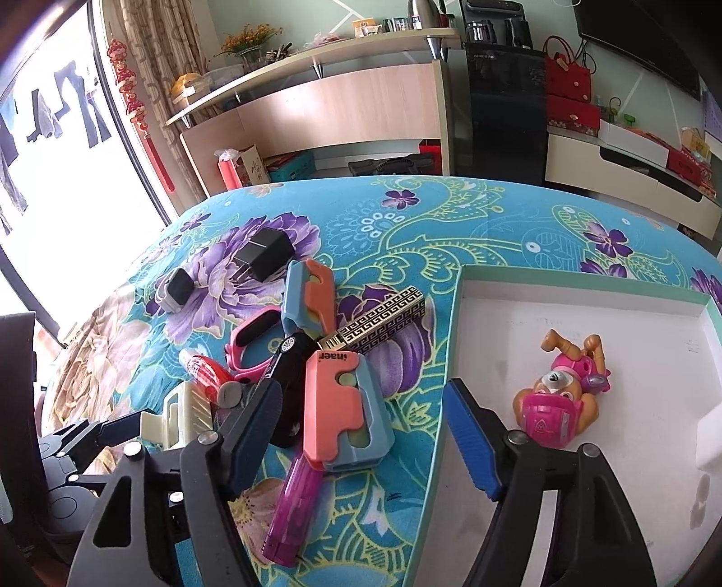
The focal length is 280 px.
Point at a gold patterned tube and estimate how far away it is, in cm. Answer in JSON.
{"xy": [384, 321], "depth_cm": 18.0}
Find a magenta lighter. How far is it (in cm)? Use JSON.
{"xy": [293, 510], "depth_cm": 11.5}
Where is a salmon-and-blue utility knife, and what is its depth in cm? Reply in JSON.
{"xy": [343, 407], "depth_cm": 13.9}
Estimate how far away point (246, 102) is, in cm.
126.6
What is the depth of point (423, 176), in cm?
33.3
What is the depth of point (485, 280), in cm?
18.0
